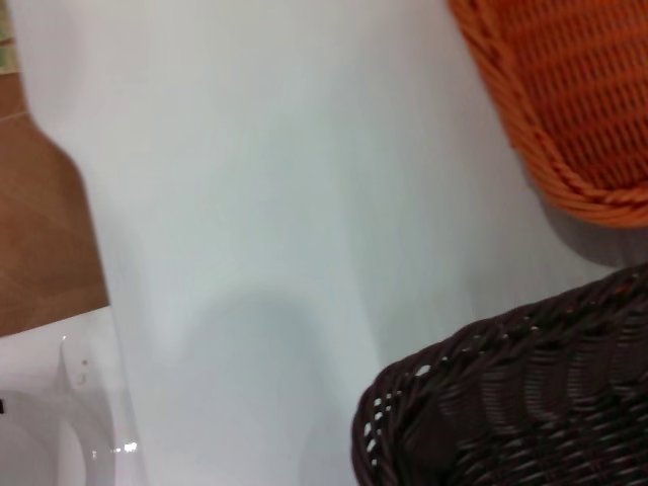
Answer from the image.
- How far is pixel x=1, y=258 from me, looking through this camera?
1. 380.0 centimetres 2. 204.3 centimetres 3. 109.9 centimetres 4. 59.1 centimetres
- 3
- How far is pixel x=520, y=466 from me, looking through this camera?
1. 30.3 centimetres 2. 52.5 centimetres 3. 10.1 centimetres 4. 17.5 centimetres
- 1
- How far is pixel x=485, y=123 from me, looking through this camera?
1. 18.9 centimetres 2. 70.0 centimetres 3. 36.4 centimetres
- 3
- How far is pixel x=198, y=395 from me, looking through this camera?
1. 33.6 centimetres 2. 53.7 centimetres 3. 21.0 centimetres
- 1
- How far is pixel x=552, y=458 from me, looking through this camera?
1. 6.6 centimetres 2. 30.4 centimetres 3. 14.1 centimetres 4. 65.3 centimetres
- 2
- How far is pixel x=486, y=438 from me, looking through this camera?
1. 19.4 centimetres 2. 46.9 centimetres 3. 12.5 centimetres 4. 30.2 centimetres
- 4
